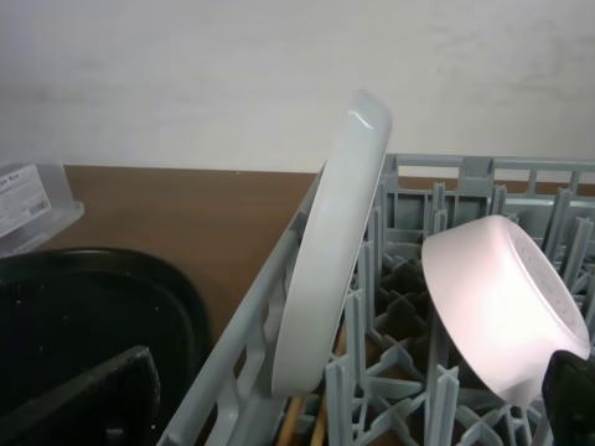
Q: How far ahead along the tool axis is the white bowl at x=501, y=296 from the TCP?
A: approx. 4.2 inches
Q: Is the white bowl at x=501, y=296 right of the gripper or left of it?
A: right
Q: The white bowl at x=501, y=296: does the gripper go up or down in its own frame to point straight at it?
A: down
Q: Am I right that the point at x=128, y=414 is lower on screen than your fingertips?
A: yes
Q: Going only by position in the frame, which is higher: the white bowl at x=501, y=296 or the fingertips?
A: the white bowl at x=501, y=296
